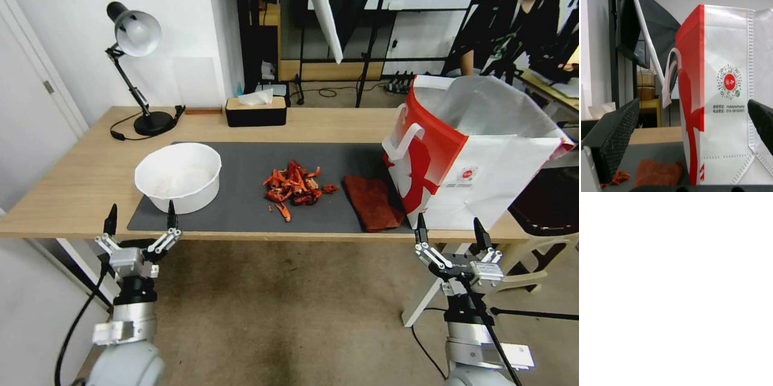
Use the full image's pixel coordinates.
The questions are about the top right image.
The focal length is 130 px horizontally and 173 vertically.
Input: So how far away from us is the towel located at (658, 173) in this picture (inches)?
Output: 13.8
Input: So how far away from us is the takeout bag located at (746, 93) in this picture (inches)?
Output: 9.5
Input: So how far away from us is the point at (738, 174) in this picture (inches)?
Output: 9.9
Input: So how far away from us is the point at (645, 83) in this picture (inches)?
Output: 94.9
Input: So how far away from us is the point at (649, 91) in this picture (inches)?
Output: 97.1
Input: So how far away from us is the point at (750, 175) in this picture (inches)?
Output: 9.9
